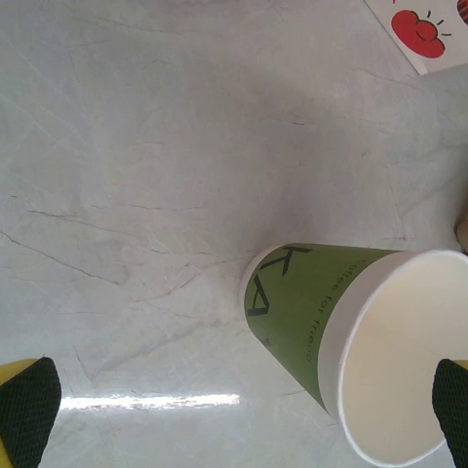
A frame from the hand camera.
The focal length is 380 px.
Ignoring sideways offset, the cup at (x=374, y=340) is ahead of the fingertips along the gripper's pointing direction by 3 in.
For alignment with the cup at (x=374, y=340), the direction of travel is right.
